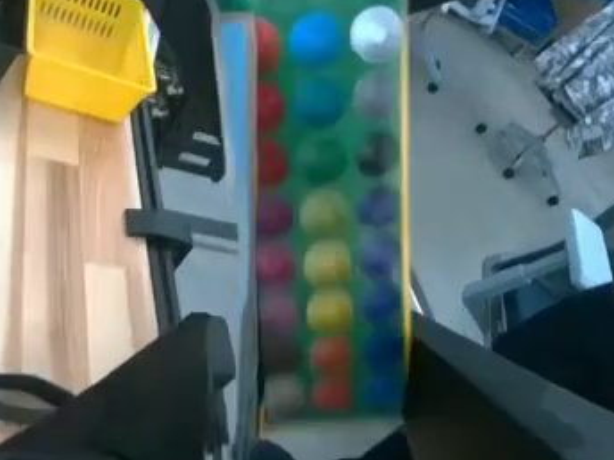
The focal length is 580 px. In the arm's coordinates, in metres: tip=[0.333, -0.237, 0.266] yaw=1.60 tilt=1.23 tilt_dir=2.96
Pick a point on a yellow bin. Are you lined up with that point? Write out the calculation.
Yellow bin: at (90, 77)
Spot straight below the gripper: (307, 336)
Error right in the picture ≈ -0.055 m
Error up in the picture ≈ 0.388 m
Picture right, in the arm's axes = (cos(yaw), sin(yaw)) = (cos(1.60), sin(1.60)) = (-0.029, 1.000)
Picture up, in the arm's axes = (-sin(yaw), cos(yaw)) = (-1.000, -0.029)
Move = error right × picture right + error up × picture up = -0.055 × (-0.029, 1.000) + 0.388 × (-1.000, -0.029) = (-0.386, -0.066) m
Target = tip + move = (0.333, -0.237) + (-0.386, -0.066) = (-0.053, -0.303) m
Distance to move = √((-0.386)² + (-0.066)²) = 0.392 m
Lined up (within 0.02 m)? 0.392 ≥ 0.02, so no
